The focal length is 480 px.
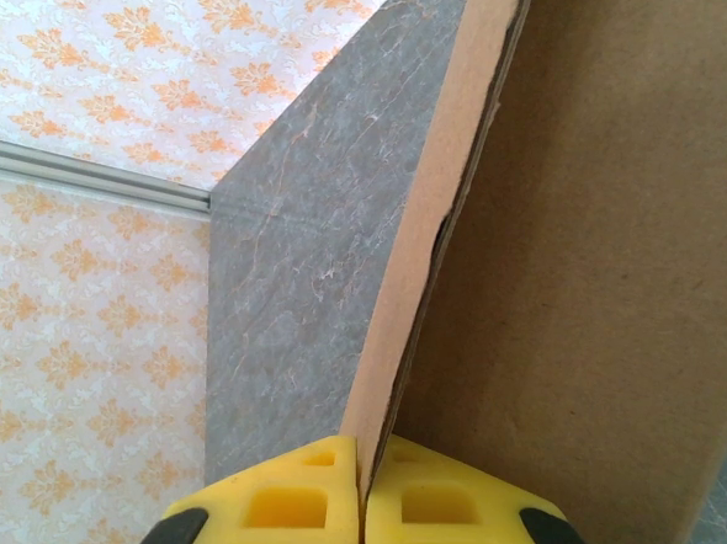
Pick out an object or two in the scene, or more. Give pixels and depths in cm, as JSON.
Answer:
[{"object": "paper box", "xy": [579, 291], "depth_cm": 10.1}, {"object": "grey marbled bench", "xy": [284, 291], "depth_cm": 48.9}]

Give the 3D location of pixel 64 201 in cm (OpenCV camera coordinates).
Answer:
(-41.1, -9.8, 65.7)

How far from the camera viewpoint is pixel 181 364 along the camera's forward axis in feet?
2.27

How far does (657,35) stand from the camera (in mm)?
96

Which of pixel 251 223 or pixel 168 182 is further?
pixel 168 182

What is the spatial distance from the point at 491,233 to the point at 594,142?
0.03 metres

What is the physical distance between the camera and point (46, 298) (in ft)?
2.00

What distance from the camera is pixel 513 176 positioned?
0.11 m

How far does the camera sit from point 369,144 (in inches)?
15.95

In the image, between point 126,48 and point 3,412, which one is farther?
point 3,412

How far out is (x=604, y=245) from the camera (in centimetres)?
9.9

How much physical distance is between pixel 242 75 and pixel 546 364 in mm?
515

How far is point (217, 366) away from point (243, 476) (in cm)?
55.8

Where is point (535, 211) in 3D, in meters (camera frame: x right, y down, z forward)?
(0.037, -0.013, 0.104)

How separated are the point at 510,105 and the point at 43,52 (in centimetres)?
54.8

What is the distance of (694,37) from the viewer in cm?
9.3

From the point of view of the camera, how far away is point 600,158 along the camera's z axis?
10.0cm

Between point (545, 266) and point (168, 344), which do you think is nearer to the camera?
point (545, 266)
